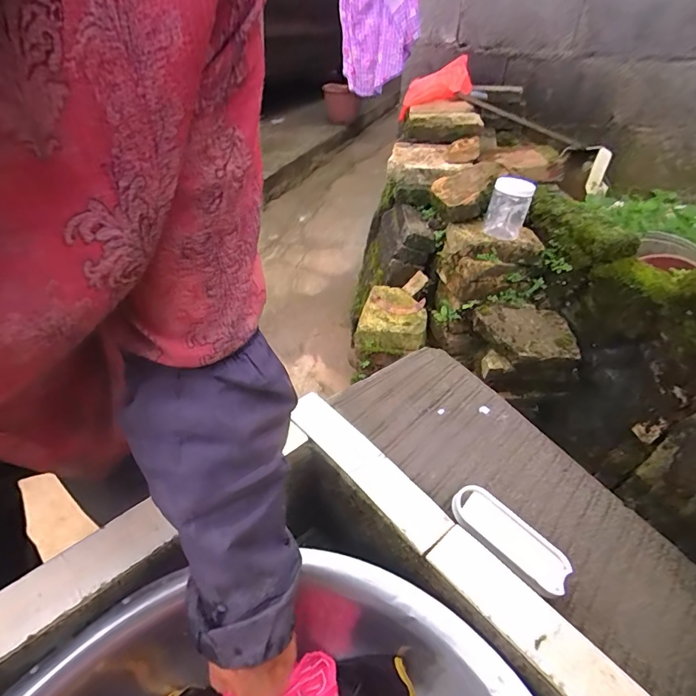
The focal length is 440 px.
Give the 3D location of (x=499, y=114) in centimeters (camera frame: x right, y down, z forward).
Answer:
(61.2, -94.1, 178.2)

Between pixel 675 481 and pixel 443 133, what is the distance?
3.728ft

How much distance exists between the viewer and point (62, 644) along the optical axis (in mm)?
376

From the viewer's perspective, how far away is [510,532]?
50.8 cm

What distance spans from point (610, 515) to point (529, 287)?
62.1 centimetres

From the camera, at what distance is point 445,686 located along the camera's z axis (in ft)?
1.380

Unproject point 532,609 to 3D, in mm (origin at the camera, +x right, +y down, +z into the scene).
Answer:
(169, 239, 405)

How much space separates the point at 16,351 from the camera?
0.200m

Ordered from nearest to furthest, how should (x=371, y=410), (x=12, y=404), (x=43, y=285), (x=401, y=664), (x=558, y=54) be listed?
(x=43, y=285)
(x=12, y=404)
(x=401, y=664)
(x=371, y=410)
(x=558, y=54)

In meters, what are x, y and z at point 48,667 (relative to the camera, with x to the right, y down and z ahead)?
(-0.248, 0.265, 0.366)

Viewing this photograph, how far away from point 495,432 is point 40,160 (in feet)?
2.016

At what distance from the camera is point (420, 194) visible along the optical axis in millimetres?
1253

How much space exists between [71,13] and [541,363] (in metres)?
1.028

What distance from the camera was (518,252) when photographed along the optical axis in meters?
1.058

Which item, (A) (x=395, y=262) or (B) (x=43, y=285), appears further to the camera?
(A) (x=395, y=262)

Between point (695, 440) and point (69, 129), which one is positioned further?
point (695, 440)

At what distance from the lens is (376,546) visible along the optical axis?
19.29 inches

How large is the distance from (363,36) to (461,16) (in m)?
0.732

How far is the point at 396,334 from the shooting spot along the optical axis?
1.056 meters

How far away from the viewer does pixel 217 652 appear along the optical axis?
0.348 m

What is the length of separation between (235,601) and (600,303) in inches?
39.57

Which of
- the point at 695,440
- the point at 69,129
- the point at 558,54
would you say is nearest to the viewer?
the point at 69,129

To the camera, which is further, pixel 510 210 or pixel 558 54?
pixel 558 54
